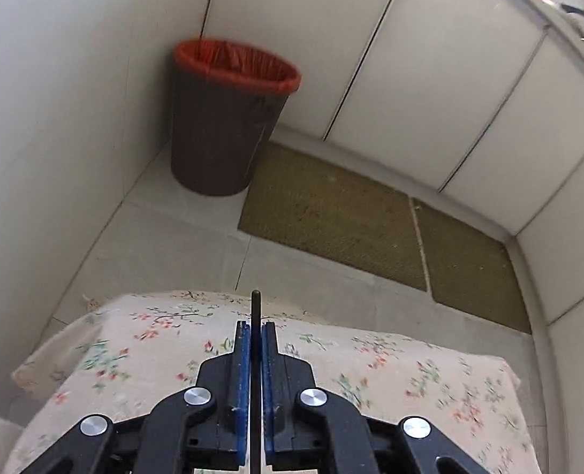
**please estimate depth for the point at (101, 399)
I need it in metres. Digits only.**
0.198

**Estimate how far the point at (457, 217) lies from the point at (101, 399) in the physical scene. I need it in metres. Digits only.**
1.146

**Looking at this photo, what's the depth of the point at (265, 261), in metres? Digits only.**
0.674

